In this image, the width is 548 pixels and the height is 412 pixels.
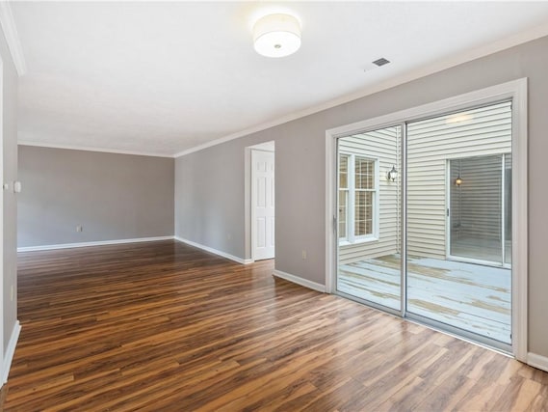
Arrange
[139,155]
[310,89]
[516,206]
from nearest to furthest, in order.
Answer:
[516,206] → [310,89] → [139,155]

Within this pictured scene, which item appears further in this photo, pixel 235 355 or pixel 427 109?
pixel 427 109

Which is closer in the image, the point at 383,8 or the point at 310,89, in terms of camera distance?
the point at 383,8

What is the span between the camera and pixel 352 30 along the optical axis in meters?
2.15

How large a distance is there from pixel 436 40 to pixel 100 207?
7763mm

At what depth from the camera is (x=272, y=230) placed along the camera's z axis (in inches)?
232

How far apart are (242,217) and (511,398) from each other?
14.2ft

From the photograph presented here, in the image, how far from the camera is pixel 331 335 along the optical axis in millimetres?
2678

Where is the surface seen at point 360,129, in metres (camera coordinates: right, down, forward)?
(1.00, -0.87, 3.43)

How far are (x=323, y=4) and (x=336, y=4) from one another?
8 cm

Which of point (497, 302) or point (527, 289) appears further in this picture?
point (497, 302)

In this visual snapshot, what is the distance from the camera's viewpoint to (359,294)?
145 inches

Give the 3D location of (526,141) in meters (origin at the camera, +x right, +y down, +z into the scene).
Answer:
(1.85, -0.47, 2.19)

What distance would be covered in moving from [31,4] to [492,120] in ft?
12.1

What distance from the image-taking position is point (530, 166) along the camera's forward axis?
2.18m

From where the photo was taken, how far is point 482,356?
2315mm

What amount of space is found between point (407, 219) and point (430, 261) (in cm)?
63

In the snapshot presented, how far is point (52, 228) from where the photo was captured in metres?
6.89

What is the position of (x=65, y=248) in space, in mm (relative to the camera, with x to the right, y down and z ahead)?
(-4853, 990, 6919)

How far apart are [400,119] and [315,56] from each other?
111 centimetres

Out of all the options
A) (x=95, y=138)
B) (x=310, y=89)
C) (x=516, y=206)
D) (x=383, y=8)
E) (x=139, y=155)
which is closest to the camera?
(x=383, y=8)

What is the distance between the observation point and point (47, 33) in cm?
218

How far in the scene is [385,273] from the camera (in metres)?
4.02
